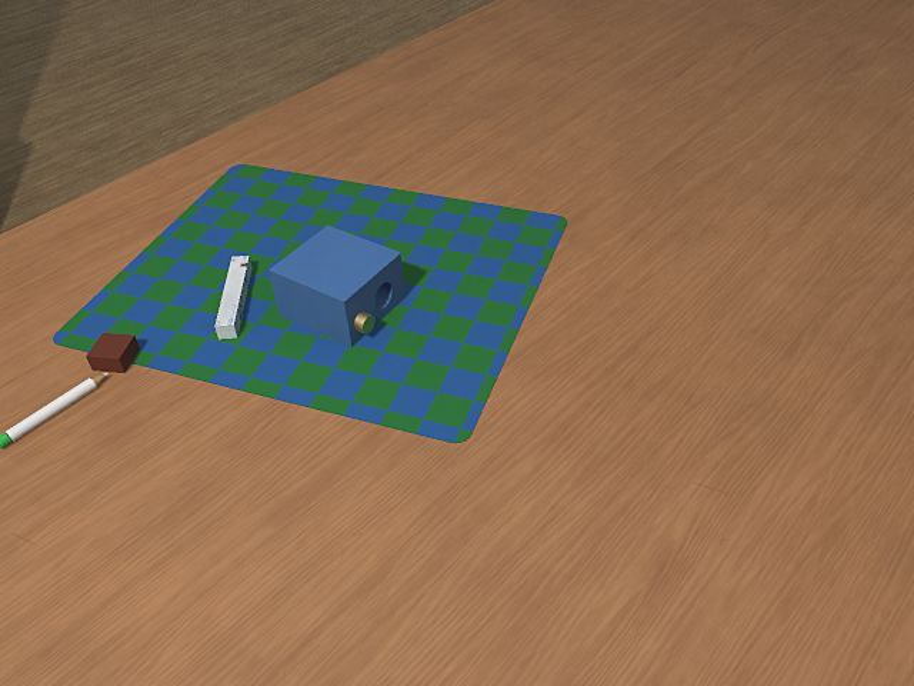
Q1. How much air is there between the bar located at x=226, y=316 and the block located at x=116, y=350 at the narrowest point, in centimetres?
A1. 5.9

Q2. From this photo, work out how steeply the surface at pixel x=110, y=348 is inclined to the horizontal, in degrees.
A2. 0

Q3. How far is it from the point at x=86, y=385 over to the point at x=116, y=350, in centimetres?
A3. 3.3

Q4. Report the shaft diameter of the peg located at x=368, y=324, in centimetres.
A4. 1.5

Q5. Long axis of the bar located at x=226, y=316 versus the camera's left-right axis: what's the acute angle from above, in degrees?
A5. 87

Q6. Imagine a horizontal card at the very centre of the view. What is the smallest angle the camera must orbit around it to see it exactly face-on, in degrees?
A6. 48

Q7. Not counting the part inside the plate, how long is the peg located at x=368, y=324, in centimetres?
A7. 0.8

